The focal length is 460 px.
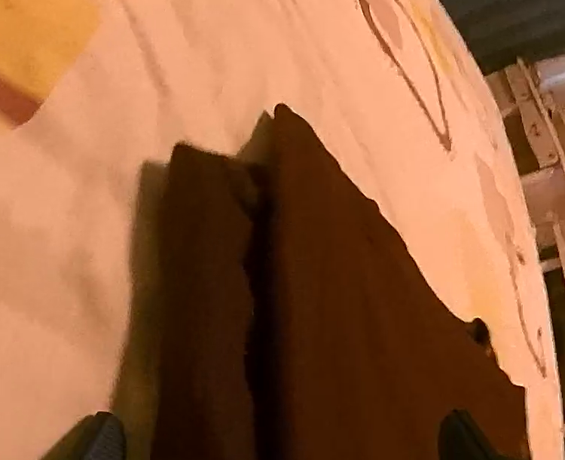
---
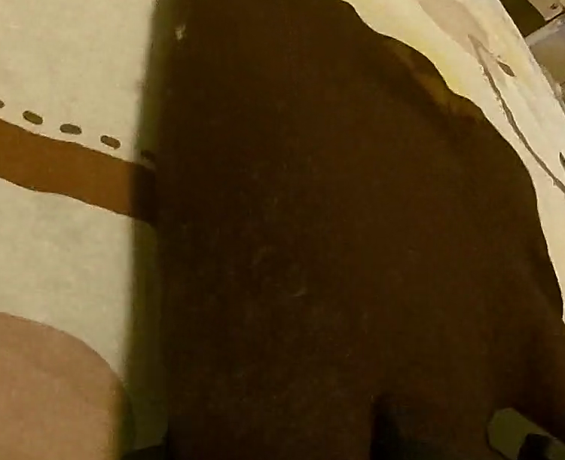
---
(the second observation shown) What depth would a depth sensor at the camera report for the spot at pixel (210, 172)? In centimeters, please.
about 12.7 cm
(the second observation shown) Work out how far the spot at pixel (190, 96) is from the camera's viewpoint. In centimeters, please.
about 13.9 cm
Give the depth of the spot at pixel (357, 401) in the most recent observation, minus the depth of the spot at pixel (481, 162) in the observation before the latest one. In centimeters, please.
-63.0 cm
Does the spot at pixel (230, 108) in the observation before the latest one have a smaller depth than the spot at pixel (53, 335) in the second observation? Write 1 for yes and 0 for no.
0
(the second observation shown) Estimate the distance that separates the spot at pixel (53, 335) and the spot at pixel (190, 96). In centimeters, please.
about 8.2 cm
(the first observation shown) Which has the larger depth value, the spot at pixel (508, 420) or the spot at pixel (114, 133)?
the spot at pixel (508, 420)
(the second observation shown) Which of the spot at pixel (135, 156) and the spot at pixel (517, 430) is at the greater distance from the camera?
the spot at pixel (517, 430)
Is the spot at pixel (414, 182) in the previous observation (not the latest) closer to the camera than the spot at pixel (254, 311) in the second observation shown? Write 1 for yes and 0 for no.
0
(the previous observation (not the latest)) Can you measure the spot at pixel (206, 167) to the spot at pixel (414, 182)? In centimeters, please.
about 25.9 cm
